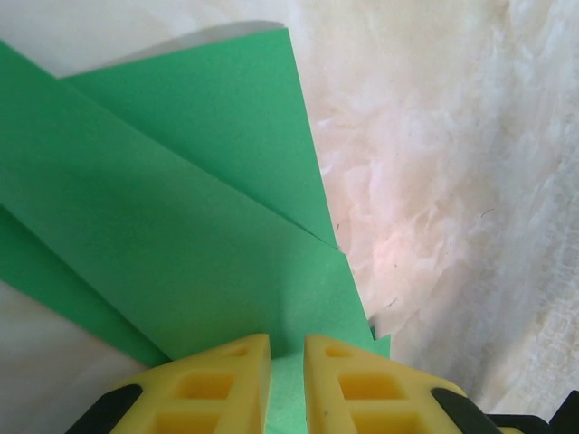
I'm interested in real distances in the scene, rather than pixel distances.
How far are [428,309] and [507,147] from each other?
8.7 centimetres

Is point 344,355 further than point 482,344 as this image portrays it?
No

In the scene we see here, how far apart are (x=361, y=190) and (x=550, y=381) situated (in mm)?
325

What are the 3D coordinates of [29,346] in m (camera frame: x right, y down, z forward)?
(-0.044, 0.022, 0.061)

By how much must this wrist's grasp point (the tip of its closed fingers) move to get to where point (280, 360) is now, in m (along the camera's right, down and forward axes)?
(-0.002, 0.003, 0.001)

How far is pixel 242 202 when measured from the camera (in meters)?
0.080

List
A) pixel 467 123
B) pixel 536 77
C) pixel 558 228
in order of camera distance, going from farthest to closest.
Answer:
pixel 558 228 → pixel 536 77 → pixel 467 123

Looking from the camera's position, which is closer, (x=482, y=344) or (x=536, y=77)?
(x=536, y=77)

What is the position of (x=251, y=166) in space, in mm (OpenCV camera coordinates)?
(-7, -12, 81)

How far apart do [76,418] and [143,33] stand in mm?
73

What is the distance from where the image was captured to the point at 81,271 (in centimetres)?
6.3

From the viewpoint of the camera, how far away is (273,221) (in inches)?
3.38

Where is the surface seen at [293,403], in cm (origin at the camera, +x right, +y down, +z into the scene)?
(0.3, 5.2, 10.1)

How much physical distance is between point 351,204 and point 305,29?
48mm

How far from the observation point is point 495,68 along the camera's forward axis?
0.473ft

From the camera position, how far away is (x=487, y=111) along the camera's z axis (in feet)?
0.481

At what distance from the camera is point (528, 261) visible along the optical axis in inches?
8.42

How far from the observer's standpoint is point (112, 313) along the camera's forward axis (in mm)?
68

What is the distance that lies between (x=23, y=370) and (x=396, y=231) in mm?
106

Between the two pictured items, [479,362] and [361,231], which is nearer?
[361,231]

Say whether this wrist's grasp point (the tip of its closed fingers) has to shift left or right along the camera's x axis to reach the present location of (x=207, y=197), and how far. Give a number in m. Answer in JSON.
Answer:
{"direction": "left", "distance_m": 0.017}

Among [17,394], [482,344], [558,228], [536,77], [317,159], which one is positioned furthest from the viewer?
[558,228]

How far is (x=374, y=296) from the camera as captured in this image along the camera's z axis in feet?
0.397

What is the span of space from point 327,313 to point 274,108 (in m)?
0.059

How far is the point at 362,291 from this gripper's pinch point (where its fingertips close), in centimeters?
3.5

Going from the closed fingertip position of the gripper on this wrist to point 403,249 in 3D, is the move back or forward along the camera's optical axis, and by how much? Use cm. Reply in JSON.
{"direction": "forward", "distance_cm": 3.3}

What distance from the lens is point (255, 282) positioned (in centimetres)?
8.6
